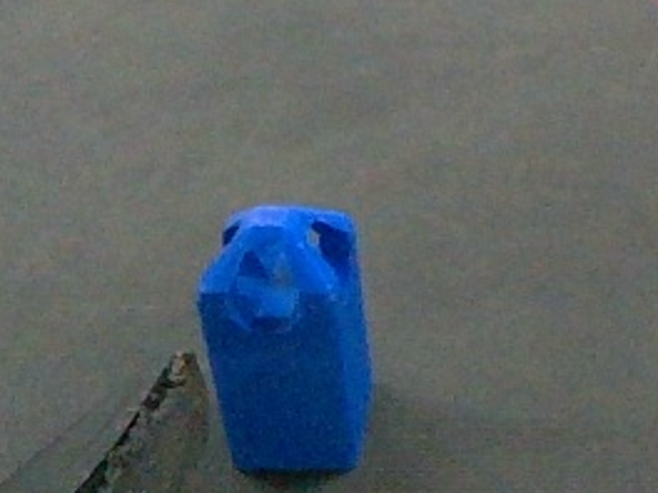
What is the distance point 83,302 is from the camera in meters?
0.471

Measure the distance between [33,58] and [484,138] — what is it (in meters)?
0.325

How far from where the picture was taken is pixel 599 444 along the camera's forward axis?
14.25 inches

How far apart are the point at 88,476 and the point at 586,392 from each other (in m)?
0.323

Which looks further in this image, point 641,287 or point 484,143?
point 484,143

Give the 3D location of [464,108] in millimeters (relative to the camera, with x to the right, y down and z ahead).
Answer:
(81, -83, 589)

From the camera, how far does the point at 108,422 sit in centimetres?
9.0

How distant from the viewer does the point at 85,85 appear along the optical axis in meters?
0.662

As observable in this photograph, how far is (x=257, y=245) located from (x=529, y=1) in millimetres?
470

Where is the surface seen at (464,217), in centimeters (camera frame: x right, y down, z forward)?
(6.7, -1.4, 49.0)

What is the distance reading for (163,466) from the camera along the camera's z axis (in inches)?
3.66

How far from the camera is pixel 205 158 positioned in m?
0.568

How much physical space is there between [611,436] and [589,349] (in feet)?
0.156

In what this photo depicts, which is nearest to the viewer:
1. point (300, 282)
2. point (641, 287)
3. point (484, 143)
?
point (300, 282)

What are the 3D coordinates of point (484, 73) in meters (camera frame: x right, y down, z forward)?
(0.100, -0.111, 0.627)

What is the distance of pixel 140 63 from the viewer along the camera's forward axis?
26.86 inches

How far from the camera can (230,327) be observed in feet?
1.098

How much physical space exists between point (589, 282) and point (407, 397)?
0.339 feet

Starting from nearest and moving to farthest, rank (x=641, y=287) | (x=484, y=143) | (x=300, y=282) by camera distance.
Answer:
1. (x=300, y=282)
2. (x=641, y=287)
3. (x=484, y=143)

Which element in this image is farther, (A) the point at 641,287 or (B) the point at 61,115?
(B) the point at 61,115

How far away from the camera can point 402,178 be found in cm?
52.8

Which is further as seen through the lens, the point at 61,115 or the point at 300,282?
the point at 61,115

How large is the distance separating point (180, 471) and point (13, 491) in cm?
1.9
